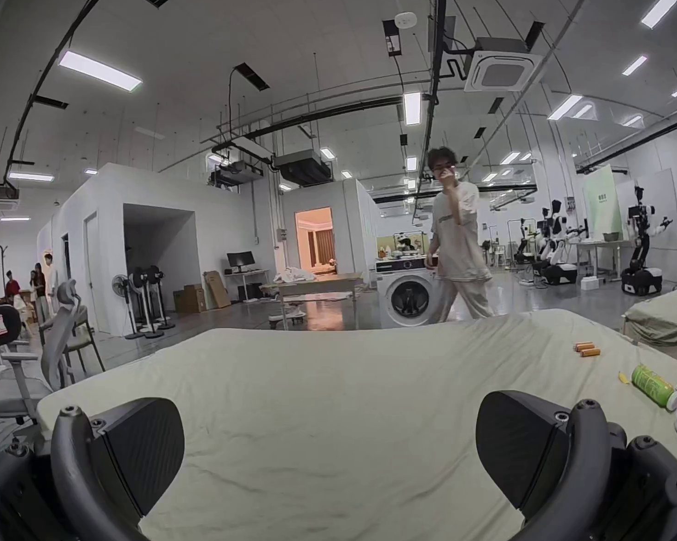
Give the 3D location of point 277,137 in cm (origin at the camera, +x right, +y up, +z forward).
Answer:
(-181.7, 401.8, 708.2)

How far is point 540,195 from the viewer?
18.689 ft

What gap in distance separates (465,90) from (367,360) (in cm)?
433.4

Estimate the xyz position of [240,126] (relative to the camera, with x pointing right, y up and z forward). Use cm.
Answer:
(-281.7, 419.2, 650.0)

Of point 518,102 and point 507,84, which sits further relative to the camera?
point 518,102

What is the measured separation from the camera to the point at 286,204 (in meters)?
7.84

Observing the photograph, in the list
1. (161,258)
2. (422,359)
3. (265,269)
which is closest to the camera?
(422,359)

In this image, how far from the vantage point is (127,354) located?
2.55 meters

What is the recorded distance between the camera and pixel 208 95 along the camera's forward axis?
514.7cm

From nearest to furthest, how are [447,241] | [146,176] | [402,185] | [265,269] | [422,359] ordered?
1. [422,359]
2. [447,241]
3. [146,176]
4. [265,269]
5. [402,185]

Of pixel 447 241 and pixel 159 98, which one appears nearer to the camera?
pixel 447 241

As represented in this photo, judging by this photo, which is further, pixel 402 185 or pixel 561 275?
pixel 402 185

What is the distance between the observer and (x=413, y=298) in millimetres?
2408

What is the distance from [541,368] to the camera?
1.902 feet

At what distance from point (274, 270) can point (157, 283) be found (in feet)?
11.73

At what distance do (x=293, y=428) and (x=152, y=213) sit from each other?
603.5 cm

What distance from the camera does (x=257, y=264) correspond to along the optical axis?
7344 mm

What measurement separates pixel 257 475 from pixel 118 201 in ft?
17.33

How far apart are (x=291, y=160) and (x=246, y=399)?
6353mm

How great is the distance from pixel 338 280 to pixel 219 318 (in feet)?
10.87

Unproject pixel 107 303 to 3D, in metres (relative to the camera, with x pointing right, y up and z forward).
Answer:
(-3.996, -0.578, 3.329)

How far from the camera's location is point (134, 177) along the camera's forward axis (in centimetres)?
386.1

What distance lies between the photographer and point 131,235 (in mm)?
5886
